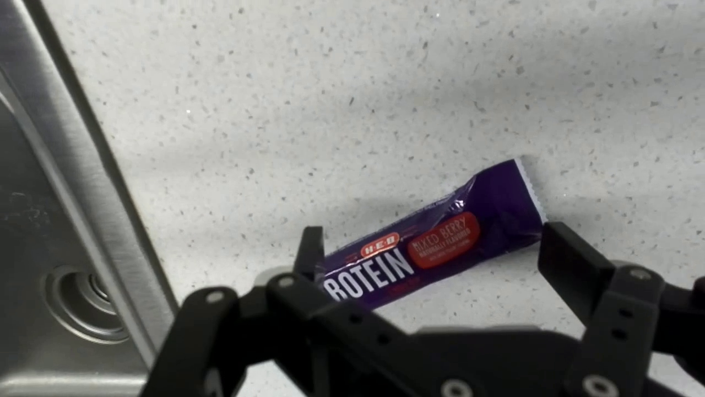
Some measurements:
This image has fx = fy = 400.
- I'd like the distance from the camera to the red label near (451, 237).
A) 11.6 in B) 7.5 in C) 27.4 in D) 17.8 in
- B
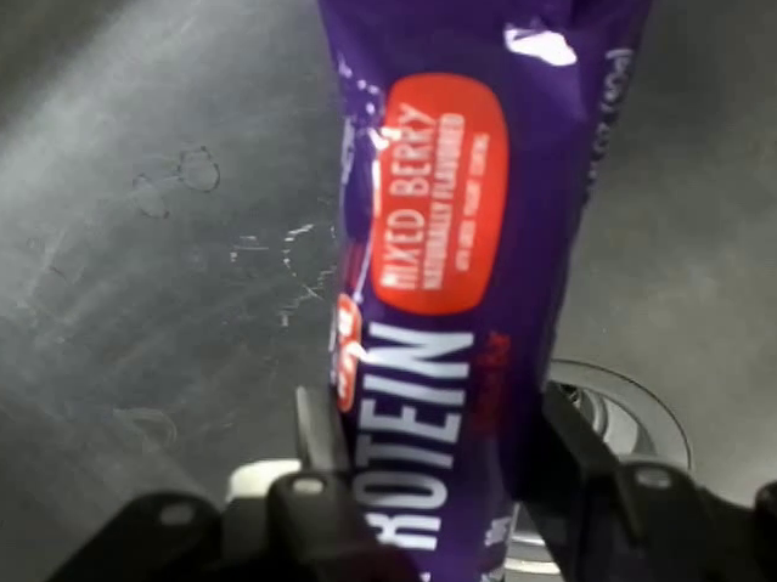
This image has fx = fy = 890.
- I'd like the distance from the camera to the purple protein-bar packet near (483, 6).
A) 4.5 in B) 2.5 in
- A
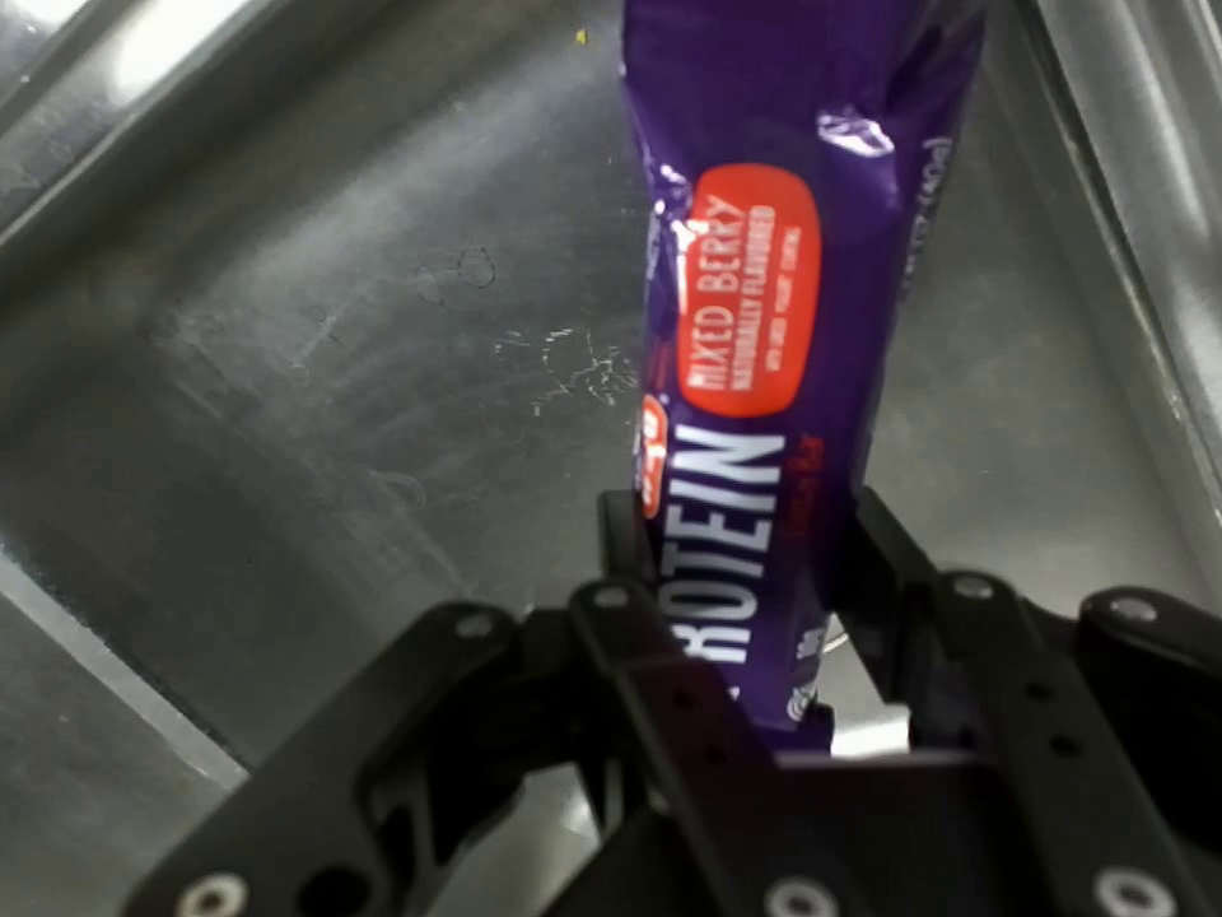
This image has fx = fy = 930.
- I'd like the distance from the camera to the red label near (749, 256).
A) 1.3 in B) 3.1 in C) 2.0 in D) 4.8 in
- D
